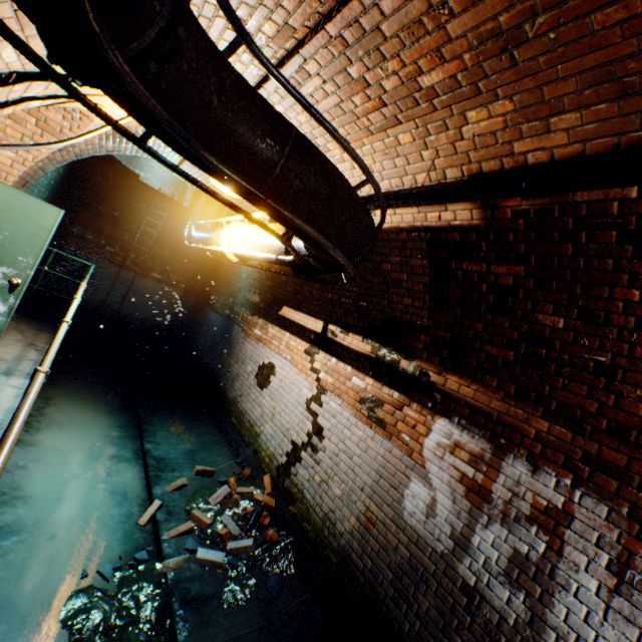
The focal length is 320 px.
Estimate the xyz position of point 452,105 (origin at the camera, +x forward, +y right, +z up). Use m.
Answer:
(2.16, 0.89, 1.45)

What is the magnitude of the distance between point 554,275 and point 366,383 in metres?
2.41

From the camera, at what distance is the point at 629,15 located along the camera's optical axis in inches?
50.2

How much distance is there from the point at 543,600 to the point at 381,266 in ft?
10.6

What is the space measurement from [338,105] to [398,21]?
0.86m

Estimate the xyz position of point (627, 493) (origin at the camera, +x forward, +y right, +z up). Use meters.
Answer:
(2.11, 2.02, -1.13)

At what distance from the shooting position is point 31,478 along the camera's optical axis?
3891 mm

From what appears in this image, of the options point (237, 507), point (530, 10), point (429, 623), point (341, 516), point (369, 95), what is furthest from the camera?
point (237, 507)

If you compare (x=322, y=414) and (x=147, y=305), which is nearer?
(x=322, y=414)

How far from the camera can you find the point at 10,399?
11.5ft

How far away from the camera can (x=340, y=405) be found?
439 centimetres

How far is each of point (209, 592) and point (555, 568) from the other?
320 cm

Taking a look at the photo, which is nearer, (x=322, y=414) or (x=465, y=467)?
(x=465, y=467)

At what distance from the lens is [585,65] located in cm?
159

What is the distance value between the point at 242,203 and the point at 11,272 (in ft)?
12.3

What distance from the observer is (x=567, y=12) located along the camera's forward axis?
135 centimetres

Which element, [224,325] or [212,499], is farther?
[224,325]

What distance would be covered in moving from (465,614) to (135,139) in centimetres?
396

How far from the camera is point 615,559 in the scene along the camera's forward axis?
2074 millimetres

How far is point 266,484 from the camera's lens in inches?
187

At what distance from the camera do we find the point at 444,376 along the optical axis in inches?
130

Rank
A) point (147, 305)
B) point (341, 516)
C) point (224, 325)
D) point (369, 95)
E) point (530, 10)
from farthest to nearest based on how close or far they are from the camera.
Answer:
point (147, 305) > point (224, 325) > point (341, 516) > point (369, 95) > point (530, 10)

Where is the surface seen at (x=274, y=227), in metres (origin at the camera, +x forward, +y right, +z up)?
(3.53, -0.51, 1.03)
